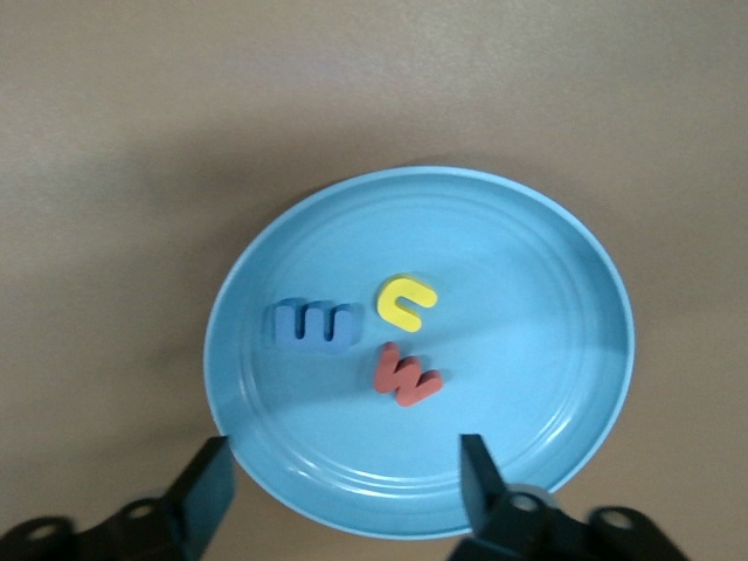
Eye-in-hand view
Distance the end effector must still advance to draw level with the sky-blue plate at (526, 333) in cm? 6.3cm from the fingertips.
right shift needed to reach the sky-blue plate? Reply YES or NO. YES.
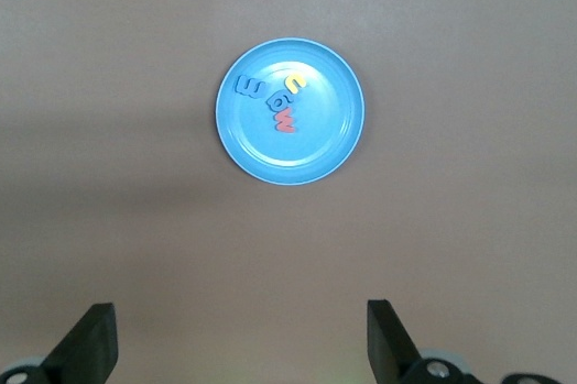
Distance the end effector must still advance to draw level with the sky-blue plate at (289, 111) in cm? 43.2cm from the fingertips.
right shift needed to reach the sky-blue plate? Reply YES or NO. YES.
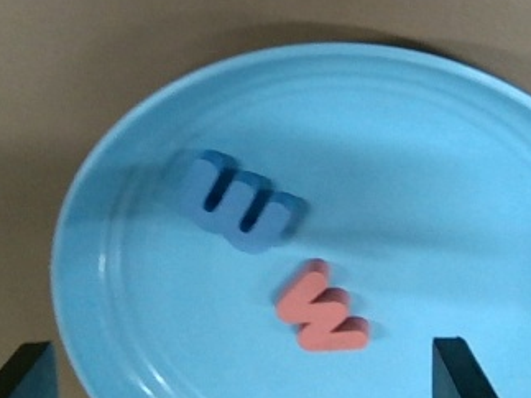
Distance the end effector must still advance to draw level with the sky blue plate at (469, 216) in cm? 4.4cm from the fingertips.
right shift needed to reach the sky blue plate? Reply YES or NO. YES.
